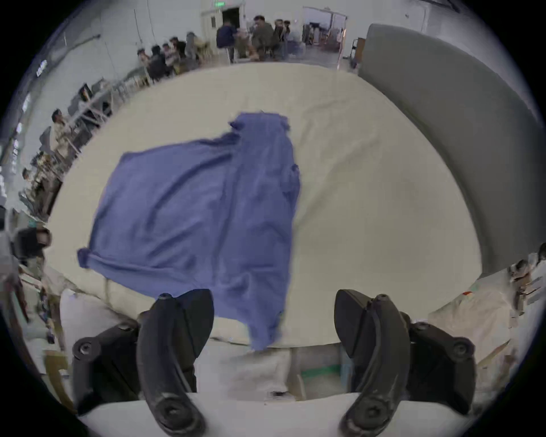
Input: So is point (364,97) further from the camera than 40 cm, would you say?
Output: Yes.
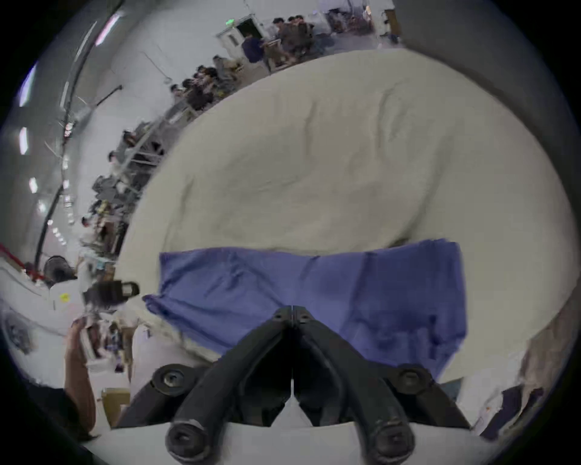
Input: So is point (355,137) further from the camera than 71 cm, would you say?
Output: No.
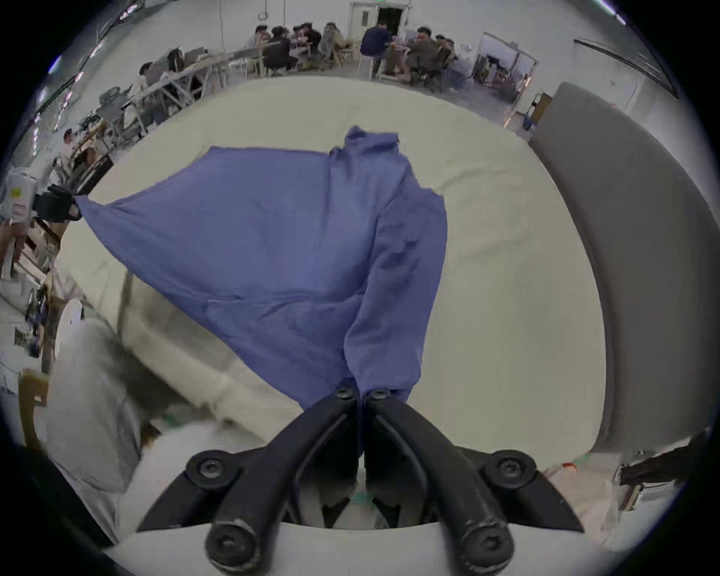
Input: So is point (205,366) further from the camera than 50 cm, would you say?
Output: No.
